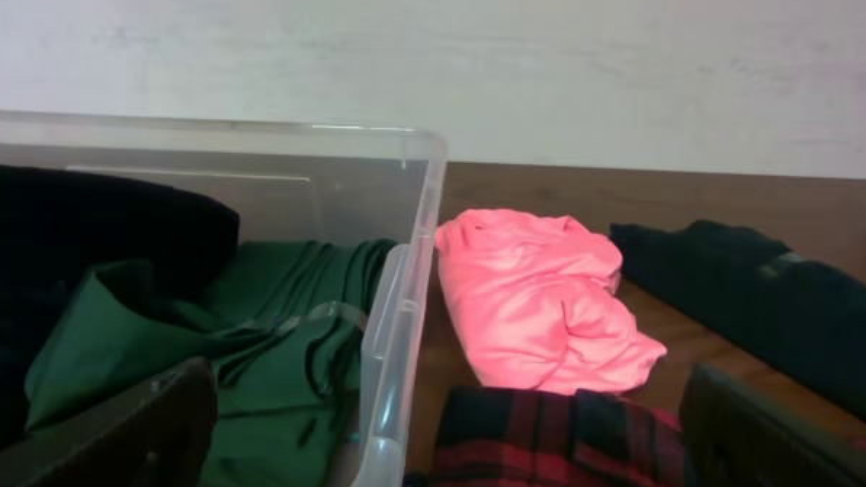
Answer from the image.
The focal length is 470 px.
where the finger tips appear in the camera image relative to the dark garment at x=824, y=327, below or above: below
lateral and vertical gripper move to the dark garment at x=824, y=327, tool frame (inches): right 10.0 / down 4.8
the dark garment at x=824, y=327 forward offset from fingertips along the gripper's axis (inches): 7.4
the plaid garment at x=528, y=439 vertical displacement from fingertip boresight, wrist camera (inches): down 4.1
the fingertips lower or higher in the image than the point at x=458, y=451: higher
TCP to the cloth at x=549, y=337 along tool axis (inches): 6.5
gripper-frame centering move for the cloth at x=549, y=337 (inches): right 2.4 / down 4.4
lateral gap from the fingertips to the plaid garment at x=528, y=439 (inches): right 1.4
